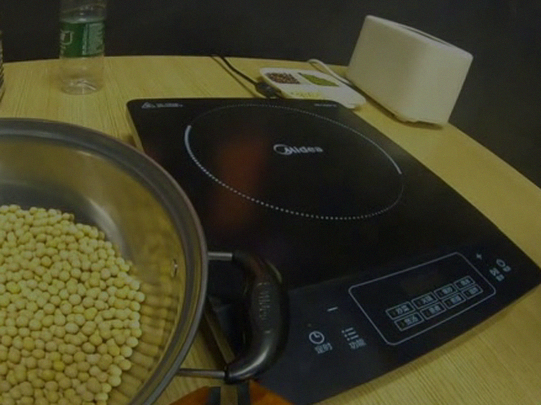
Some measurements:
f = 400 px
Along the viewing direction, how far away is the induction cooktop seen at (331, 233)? About 259 mm.
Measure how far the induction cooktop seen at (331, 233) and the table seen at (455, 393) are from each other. Close to 161 mm.
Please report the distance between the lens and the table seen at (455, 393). The depth is 226 mm.
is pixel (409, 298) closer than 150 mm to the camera No.
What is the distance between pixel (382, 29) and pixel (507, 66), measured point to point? The distance is about 595 mm.
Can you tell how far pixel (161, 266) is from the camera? Close to 205 mm.
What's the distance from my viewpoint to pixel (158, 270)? Around 209 mm.
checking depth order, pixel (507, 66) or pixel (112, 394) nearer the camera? That's pixel (112, 394).
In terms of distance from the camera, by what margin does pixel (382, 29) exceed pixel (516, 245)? My estimate is 302 mm.
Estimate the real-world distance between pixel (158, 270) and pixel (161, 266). Just about 6 mm.
